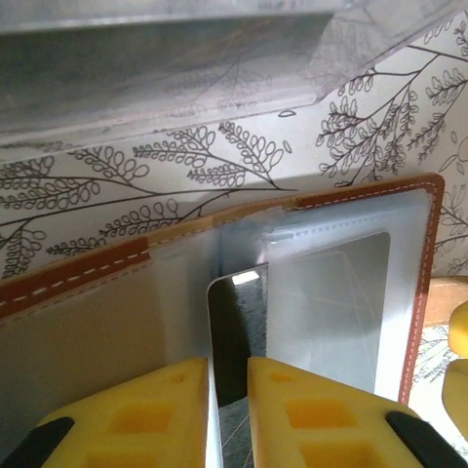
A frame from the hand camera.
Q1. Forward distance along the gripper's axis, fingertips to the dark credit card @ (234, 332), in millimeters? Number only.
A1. 6

